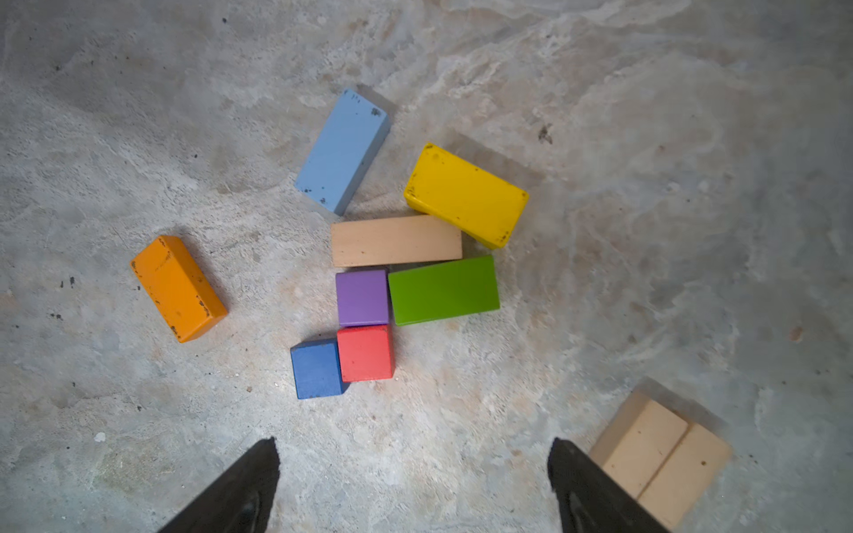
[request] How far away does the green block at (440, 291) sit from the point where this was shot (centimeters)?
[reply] 17.0
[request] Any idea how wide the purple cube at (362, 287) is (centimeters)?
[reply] 3.0
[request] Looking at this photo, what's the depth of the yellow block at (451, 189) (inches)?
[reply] 6.0
